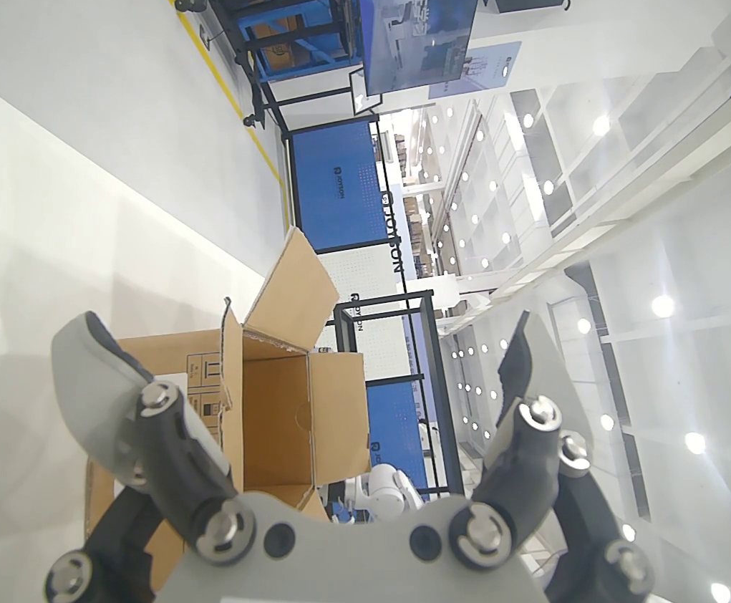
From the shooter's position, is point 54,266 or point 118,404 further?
point 54,266

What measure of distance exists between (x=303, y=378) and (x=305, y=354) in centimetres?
4.4

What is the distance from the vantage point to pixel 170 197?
153.9 centimetres

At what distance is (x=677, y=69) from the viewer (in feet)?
11.548

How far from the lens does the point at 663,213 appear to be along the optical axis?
4388 mm

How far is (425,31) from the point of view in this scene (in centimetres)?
247.7

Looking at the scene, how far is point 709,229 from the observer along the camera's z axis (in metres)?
3.913

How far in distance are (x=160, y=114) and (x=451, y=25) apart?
2.187 m

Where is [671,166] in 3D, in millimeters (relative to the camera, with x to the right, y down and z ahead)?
(3483, -1530, 3784)

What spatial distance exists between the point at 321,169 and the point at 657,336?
476.4cm

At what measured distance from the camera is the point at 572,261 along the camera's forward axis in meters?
5.507

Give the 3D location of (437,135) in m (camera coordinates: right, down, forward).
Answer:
(1.220, -2.793, 5.757)

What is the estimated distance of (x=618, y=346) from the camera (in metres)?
4.848

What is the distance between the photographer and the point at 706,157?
12.314ft

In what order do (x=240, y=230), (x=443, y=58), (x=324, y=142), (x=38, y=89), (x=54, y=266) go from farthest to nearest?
(x=324, y=142)
(x=443, y=58)
(x=240, y=230)
(x=38, y=89)
(x=54, y=266)

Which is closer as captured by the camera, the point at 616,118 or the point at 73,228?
the point at 73,228

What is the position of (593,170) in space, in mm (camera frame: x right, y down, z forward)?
(3108, -1791, 4642)

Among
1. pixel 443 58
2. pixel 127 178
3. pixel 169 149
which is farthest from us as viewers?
pixel 443 58

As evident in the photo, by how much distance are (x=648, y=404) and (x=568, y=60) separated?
436.0 cm

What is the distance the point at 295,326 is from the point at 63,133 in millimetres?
1148

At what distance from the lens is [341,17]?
2300 millimetres

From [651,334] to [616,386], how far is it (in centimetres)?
98.6

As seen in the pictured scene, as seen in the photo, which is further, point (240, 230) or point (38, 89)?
point (240, 230)
